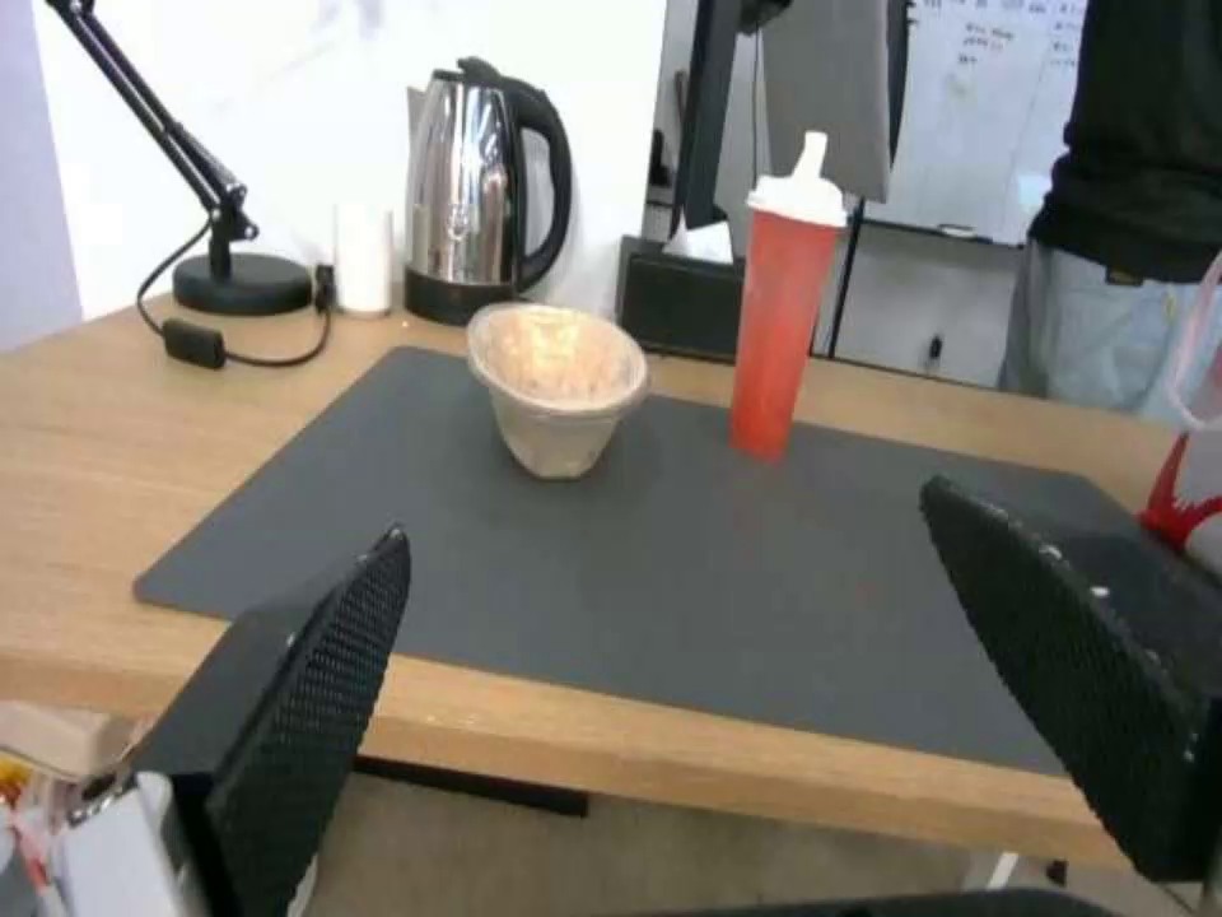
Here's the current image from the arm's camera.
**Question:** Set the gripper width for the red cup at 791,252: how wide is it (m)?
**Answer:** 0.063 m

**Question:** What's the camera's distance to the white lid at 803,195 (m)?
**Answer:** 0.529 m

